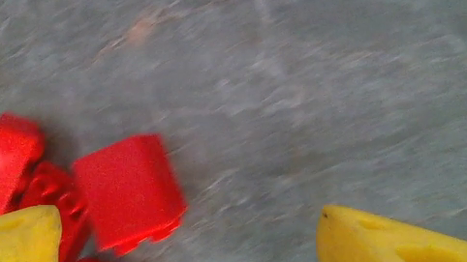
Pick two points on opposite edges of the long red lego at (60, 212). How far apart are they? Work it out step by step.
Physical size ~ 4.2 cm
Endpoints: (32, 173), (83, 244)
Apparent size = sqrt((83 - 32)**2 + (244 - 173)**2) = 87 px
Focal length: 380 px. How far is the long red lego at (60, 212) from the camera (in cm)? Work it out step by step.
Depth = focal length * physical size / apparent size = 380 * 4.2 / 87 = 18.3 cm
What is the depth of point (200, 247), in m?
0.174
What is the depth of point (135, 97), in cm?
19.0
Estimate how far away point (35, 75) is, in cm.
20.5
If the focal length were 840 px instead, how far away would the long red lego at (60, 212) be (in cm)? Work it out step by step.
Depth = focal length * physical size / apparent size = 840 * 4.2 / 87 = 40.6 cm
